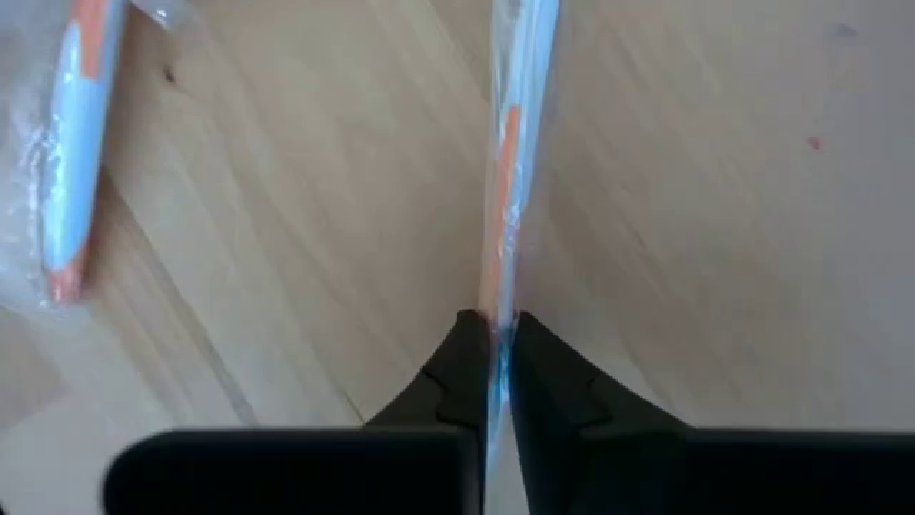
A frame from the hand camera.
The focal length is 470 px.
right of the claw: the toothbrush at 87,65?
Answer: nope
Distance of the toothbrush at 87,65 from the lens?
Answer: about 0.109 m
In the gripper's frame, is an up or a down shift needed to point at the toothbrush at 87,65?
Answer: up
